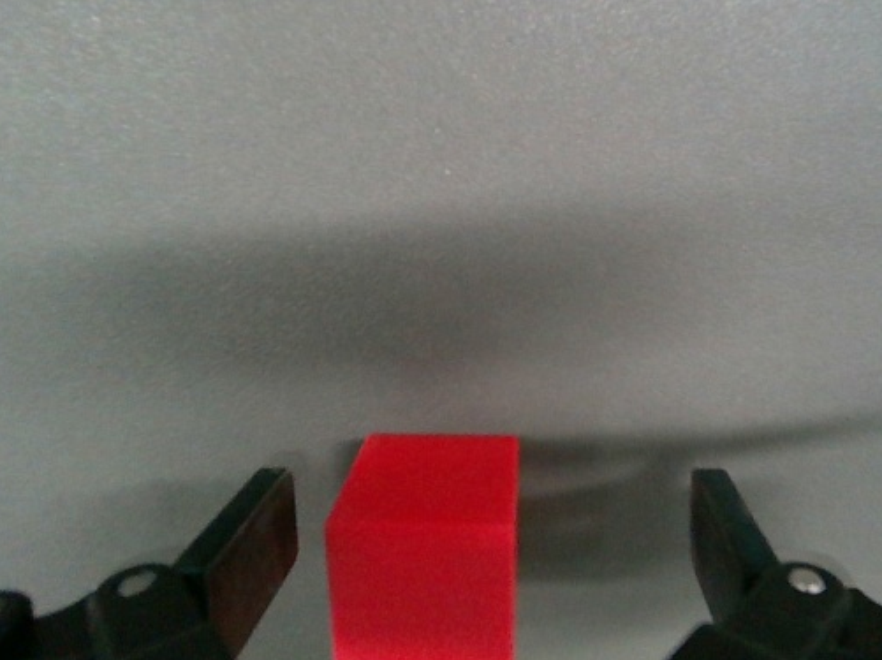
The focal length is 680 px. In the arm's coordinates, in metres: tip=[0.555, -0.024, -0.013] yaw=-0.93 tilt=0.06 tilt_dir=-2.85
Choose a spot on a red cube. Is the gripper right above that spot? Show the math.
Red cube: at (426, 551)
Spot straight below the gripper: (479, 502)
Gap right in the picture ≈ -0.005 m
Gap up in the picture ≈ 0.016 m (as if seen from straight overhead; perspective puts the point's pixel below the landing spot)
Picture right, in the arm's axes = (cos(yaw), sin(yaw)) = (cos(-0.93), sin(-0.93)) = (0.598, -0.802)
Picture up, in the arm's axes = (-sin(yaw), cos(yaw)) = (0.802, 0.598)
Move = gap right × picture right + gap up × picture up = -0.005 × (0.598, -0.802) + 0.016 × (0.802, 0.598) = (0.010, 0.014) m
Goal = tip + move = (0.555, -0.024) + (0.010, 0.014) = (0.565, -0.010) m
Distance to move = √(0.010² + 0.014²) = 0.017 m
Lined up (within 0.02 m)? 0.017 < 0.02, so yes
